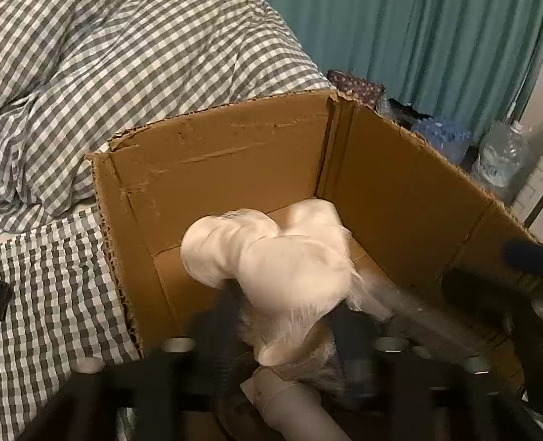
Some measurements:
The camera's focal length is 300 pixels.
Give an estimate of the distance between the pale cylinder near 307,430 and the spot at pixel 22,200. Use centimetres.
41.3 centimetres.
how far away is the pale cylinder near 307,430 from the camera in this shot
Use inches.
5.8 inches.
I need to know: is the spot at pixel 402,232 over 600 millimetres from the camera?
No.
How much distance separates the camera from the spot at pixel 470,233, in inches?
7.6 inches.
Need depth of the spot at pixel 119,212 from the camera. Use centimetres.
19.5 centimetres.
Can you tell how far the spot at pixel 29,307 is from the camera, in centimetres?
25.2 centimetres.
